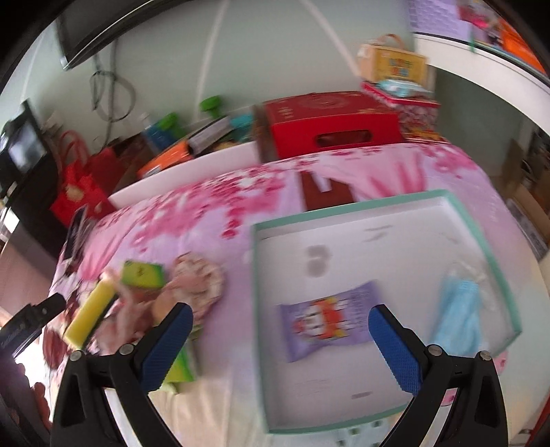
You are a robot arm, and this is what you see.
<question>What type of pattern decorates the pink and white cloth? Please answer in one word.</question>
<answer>Floral</answer>
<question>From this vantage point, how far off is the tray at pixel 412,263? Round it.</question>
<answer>about 0.22 meters</answer>
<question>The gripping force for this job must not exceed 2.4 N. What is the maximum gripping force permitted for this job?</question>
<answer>The maximum permitted gripping force is 2.4 N.</answer>
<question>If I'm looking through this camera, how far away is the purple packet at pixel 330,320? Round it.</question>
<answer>about 0.18 meters</answer>
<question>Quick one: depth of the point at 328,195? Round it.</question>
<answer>about 0.31 meters</answer>
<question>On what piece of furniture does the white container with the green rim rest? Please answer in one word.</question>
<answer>Table</answer>
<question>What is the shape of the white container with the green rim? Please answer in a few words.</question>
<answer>Rectangular with rounded corners</answer>
